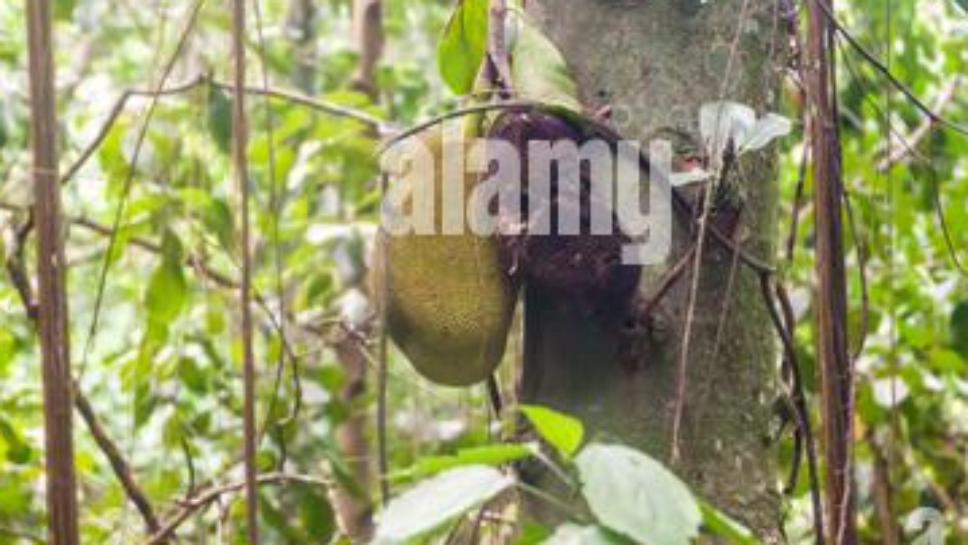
### From end to end, how long is the dark fruit cluster at (540, 225)? Use a full sentence.
The length of the dark fruit cluster at (540, 225) is about 0.9 feet.

### Compared to 1.1 feet, is the jackfruit at (440, 260) wider?
No

### Along its longest axis, how long is the jackfruit at (440, 260)? Use a full sentence.
The maximum extent of the jackfruit at (440, 260) is roughly 1.1 feet.

### From the camera's point of view, is the dark fruit cluster at (540, 225) or the green leaf at (643, 503) farther away? Use a full sentence.
Of the green leaf at (643, 503) and the dark fruit cluster at (540, 225), the more remote from the camera is the dark fruit cluster.

